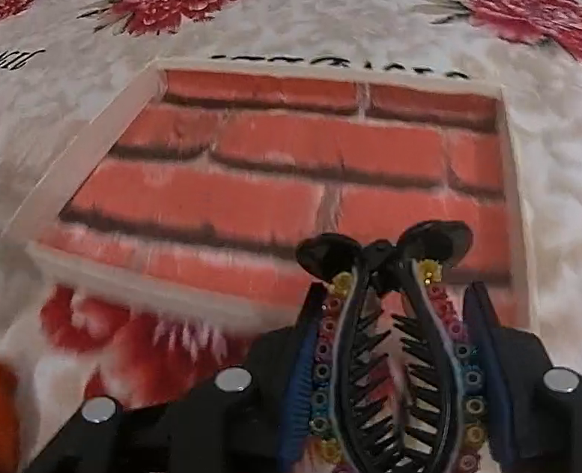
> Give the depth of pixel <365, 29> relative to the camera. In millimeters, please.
488 mm
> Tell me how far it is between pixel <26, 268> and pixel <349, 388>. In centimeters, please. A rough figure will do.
30 cm
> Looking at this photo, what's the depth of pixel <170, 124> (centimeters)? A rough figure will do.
39 cm
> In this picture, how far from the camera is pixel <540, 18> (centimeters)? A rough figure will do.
50 cm
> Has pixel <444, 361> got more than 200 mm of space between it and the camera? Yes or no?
no
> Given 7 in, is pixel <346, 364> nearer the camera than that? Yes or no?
yes
